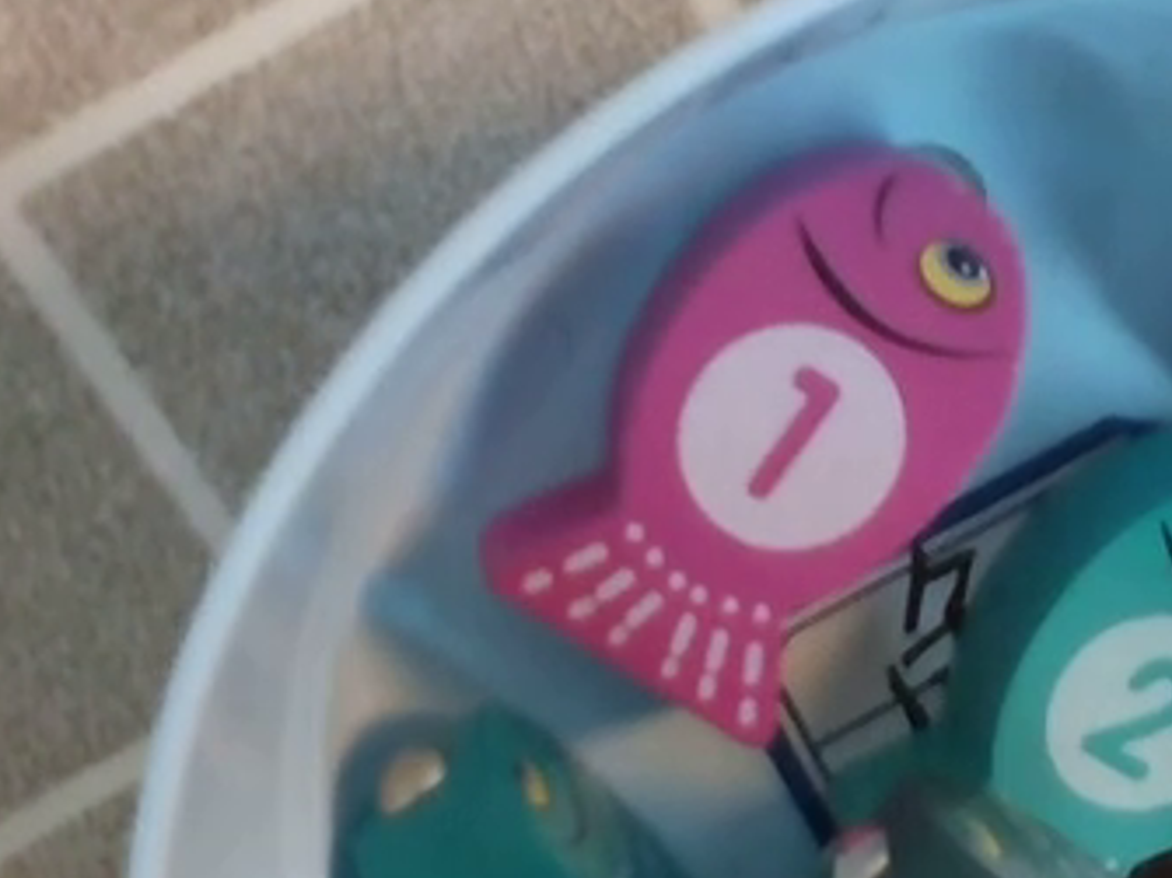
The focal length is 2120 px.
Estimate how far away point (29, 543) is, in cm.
14.6
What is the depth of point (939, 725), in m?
0.156
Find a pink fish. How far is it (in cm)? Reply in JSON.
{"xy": [820, 369], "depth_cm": 13.6}
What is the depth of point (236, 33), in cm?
13.7
